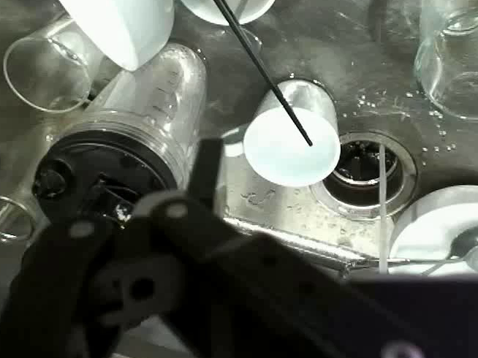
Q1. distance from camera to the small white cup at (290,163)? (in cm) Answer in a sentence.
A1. The small white cup at (290,163) is at a depth of 49.8 cm.

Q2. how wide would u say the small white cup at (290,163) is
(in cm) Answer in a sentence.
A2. Width-wise, the small white cup at (290,163) comes in at 8.5 cm.

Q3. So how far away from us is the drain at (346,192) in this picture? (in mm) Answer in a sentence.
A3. The camera sees the drain at (346,192) at a depth of 609 mm.

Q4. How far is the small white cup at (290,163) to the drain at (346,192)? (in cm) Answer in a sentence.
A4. Going straight from the small white cup at (290,163) to the drain at (346,192) covers 13.6 cm.

